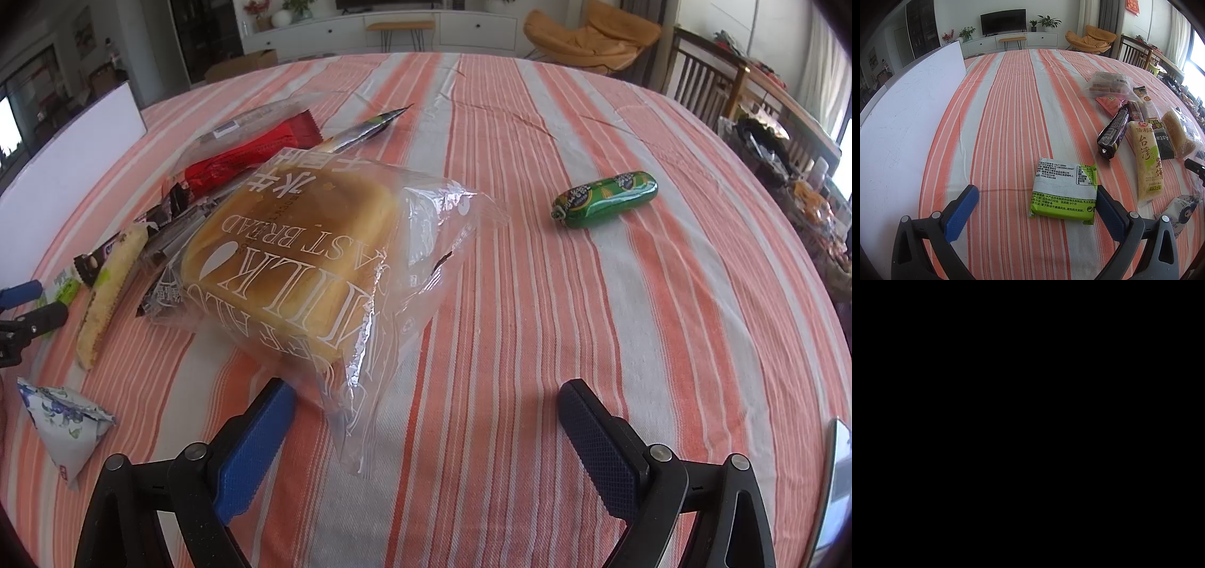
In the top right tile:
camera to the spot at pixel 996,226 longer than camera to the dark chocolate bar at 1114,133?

nope

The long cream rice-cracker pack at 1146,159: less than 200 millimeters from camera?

yep

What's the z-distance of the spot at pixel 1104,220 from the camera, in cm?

8 centimeters

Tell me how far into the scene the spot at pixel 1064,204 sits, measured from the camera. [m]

0.09 meters

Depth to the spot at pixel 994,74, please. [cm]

25 centimeters

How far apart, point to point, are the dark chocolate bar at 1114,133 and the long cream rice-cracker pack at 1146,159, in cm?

5 centimeters

